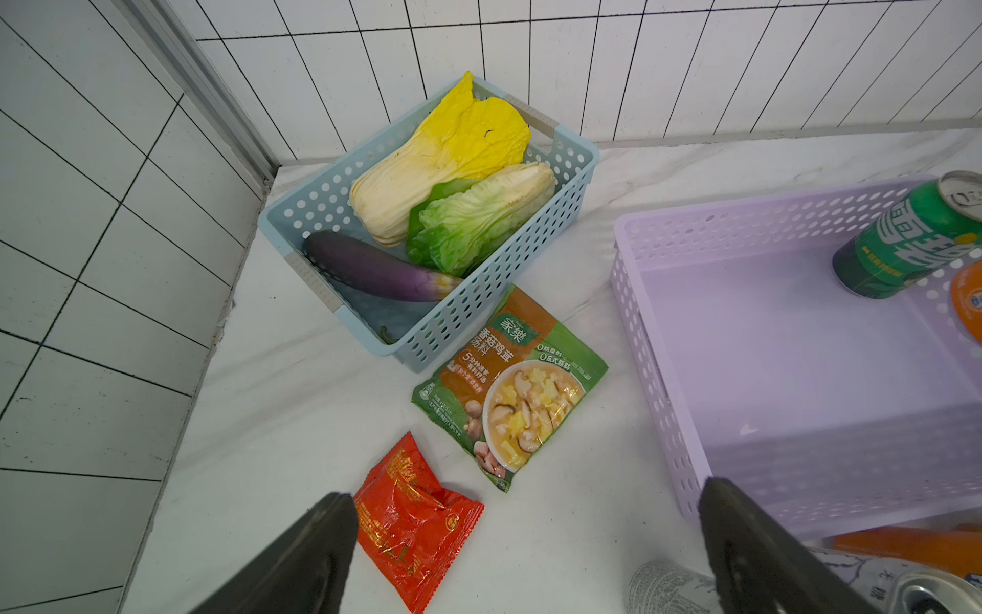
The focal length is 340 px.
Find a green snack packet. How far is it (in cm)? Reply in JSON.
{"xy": [506, 391], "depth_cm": 32.4}
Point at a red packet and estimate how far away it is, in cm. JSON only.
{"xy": [417, 521], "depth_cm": 27.3}
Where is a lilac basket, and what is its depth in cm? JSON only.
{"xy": [813, 391], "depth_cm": 32.7}
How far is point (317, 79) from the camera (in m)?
0.42
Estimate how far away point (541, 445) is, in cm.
30.9
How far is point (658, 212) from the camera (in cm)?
32.5
